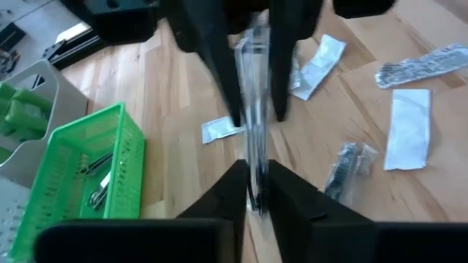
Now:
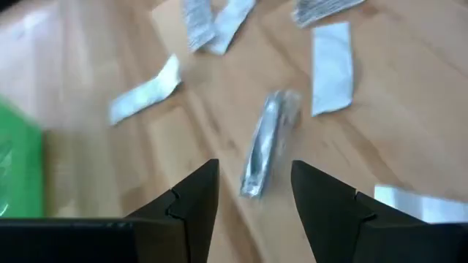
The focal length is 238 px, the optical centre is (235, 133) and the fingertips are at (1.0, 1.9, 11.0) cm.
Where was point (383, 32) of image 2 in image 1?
[467, 104]
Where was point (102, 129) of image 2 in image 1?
[195, 145]
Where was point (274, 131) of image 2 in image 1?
[347, 179]
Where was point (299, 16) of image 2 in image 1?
[382, 78]
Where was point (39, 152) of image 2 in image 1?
[142, 154]
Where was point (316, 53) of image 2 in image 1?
[394, 113]
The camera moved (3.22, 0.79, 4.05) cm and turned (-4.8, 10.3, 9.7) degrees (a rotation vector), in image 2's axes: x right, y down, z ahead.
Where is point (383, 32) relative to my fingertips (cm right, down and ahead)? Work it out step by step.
Match in image 1: (467, 104)
Lens distortion: small
Corrected for the turn = (467, 104) rotated by (4.8, -10.3, -9.7) degrees = (390, 58)
Disparity in y = 58 - 32 = 26 px
Pixels from centre = 58 - 133 = -75 px
Depth = (focal length · move down - pixels from centre · move ahead) / disparity = (238 · 0.79 - (-75) · 4.05) / 26 = (188.02 - (-303.75)) / 26 = 491.77 / 26 = 18.9 cm
Right of the camera ≈ 11.9 cm
Down from the camera ≈ -8.1 cm
From the fingertips = (right, down, depth) - fingertips = (11.9, -8.1, 18.9) - (1.0, 1.9, 11.0) = (10.9, -10.0, 7.9) cm
If I closed now, would that point be between the fingertips? no
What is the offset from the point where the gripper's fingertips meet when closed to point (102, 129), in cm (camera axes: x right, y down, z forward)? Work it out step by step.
Match in image 1: (195, 145)
Lens distortion: small
Corrected for the turn = (195, 145) rotated by (4.8, -10.3, -9.7) degrees = (150, 136)
Disparity in x = 150 - 102 = 48 px
Pixels from centre = 150 - 235 = -85 px
Depth = (focal length · move right - pixels from centre · move ahead) / disparity = (238 · 3.22 - (-85) · 4.05) / 48 = (766.36 - (-344.25)) / 48 = 1110.61 / 48 = 23.1 cm
Right of the camera = (x - centre x) · depth / focal length = (102 - 235) · 23.1 / 238 = -12.9 cm
Down from the camera = (y - centre y) · depth / focal length = (129 - 133) · 23.1 / 238 = -0.4 cm
From the fingertips = (right, down, depth) - fingertips = (-12.9, -0.4, 23.1) - (1.0, 1.9, 11.0) = (-13.9, -2.3, 12.1) cm
If I closed now, would that point be between the fingertips? no
